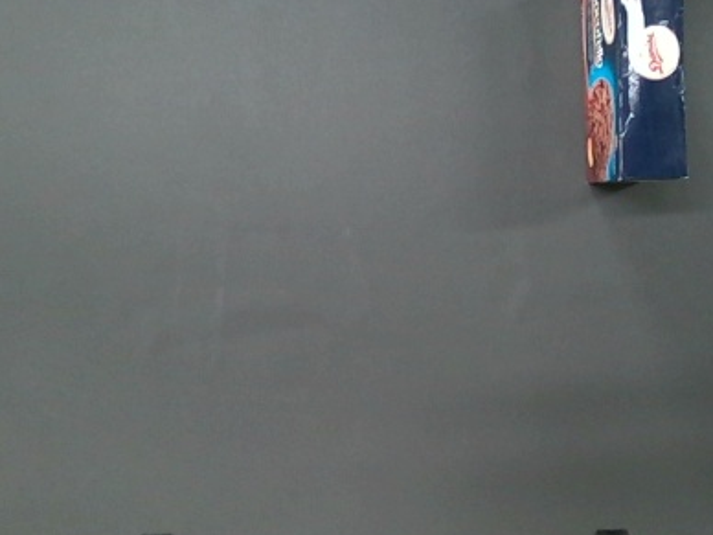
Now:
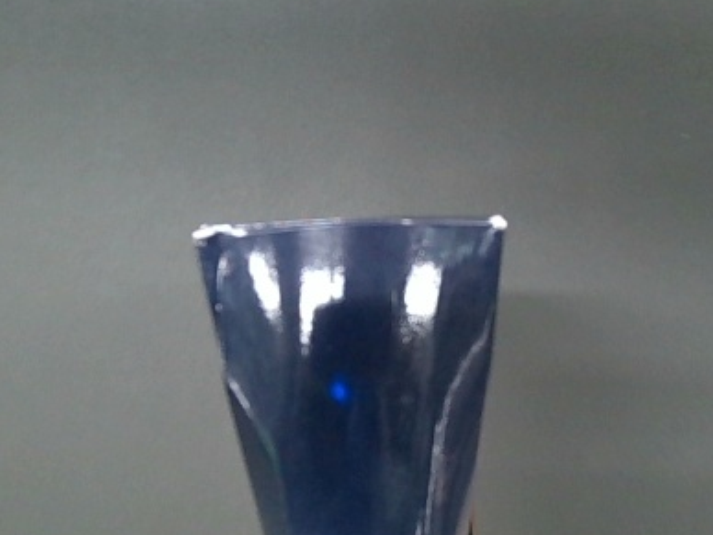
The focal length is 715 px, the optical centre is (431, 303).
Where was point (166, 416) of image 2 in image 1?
[393, 96]
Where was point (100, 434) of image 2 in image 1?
[352, 112]
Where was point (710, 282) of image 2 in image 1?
out of view
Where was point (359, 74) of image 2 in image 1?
out of view
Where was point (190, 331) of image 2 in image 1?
[402, 37]
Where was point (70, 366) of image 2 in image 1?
[328, 69]
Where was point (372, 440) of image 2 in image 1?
moved
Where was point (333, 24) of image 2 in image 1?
out of view
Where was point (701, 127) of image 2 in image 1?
out of view
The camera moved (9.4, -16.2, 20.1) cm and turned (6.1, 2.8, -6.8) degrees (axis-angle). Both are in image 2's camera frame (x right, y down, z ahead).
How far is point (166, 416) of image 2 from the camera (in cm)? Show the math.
Match in image 1: (393, 96)
Lens distortion: small
Corrected for the turn = (393, 96) rotated by (-6.1, -2.8, 6.8) degrees = (379, 171)
Parallax in y = 171 - 416 = -245 px
Pixels from centre = 171 - 303 = -132 px
Depth = (focal length · move down - pixels from centre · move ahead) / parallax = (715 · (-16.2) - (-132) · 20.1) / (-245) = (-11583 - (-2653.2)) / (-245) = -8929.8 / (-245) = 36.4 cm
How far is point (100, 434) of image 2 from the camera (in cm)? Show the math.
Match in image 1: (352, 112)
Lens distortion: small
Corrected for the turn = (352, 112) rotated by (-6.1, -2.8, 6.8) degrees = (337, 181)
Parallax in y = 181 - 434 = -253 px
Pixels from centre = 181 - 303 = -122 px
Depth = (focal length · move down - pixels from centre · move ahead) / parallax = (715 · (-16.2) - (-122) · 20.1) / (-253) = (-11583 - (-2452.2)) / (-253) = -9130.8 / (-253) = 36.1 cm
